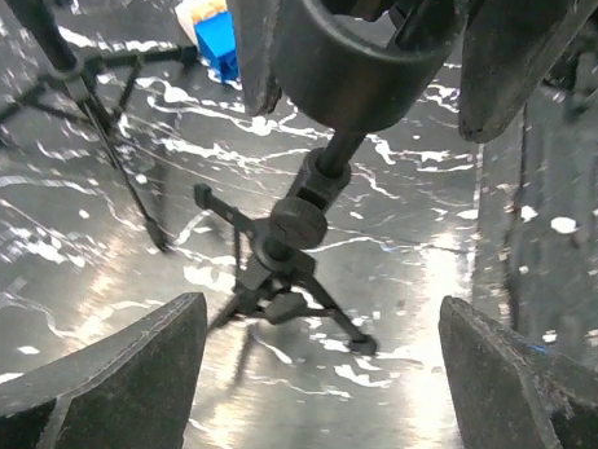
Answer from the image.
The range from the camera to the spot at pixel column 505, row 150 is 0.41 metres.
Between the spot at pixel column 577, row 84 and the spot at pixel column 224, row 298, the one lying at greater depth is the spot at pixel column 577, row 84.
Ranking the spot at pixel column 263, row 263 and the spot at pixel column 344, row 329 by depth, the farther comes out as the spot at pixel column 344, row 329.
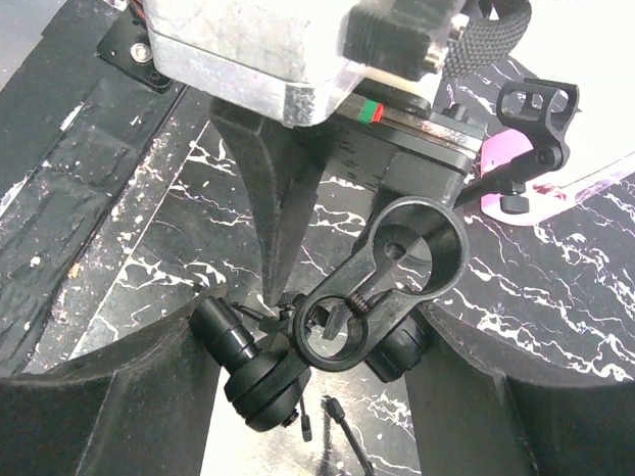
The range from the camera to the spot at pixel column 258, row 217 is 0.18 metres.
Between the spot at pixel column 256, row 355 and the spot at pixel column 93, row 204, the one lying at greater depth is the spot at pixel column 93, row 204.
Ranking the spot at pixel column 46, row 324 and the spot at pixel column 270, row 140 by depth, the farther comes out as the spot at pixel column 46, row 324.
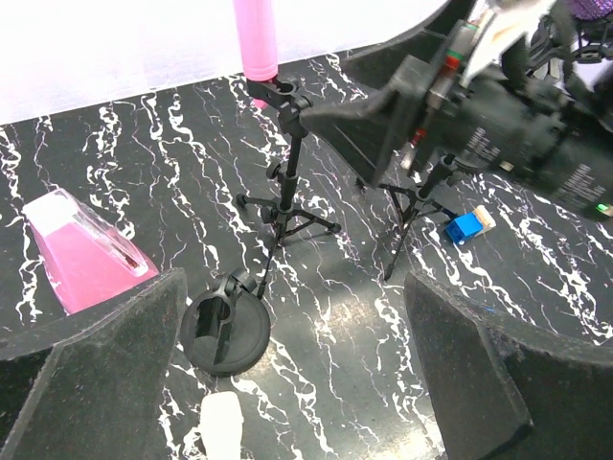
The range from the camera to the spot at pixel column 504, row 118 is 0.21 metres.
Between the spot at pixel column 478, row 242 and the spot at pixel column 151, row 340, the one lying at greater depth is the spot at pixel column 478, row 242.
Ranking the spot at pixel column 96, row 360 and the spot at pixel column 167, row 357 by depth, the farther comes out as the spot at pixel column 167, row 357.
